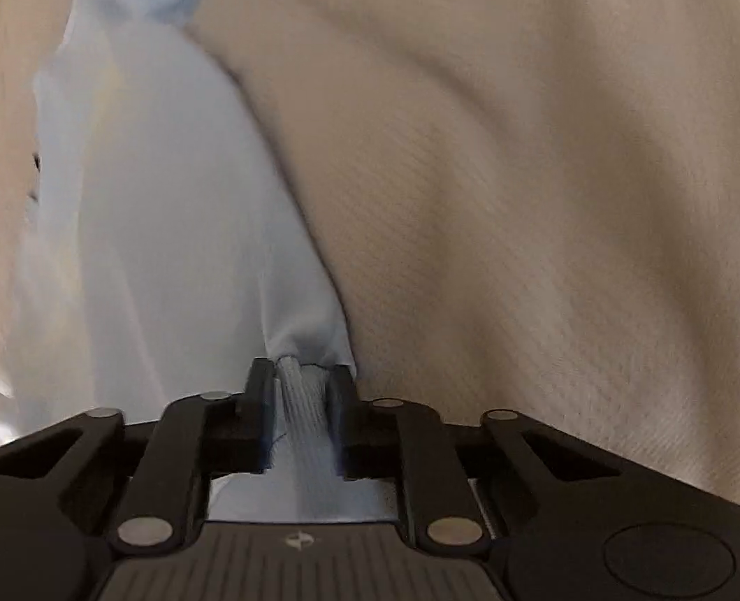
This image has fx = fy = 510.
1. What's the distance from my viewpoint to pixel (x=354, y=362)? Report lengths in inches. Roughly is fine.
6 inches
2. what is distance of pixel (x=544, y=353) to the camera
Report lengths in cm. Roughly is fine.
12 centimeters
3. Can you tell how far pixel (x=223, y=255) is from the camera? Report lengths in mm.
161 millimeters
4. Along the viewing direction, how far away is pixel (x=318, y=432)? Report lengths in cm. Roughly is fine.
13 centimeters
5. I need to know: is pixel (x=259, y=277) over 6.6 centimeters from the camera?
Yes
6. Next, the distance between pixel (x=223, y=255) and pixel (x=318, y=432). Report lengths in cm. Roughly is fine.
7 centimeters
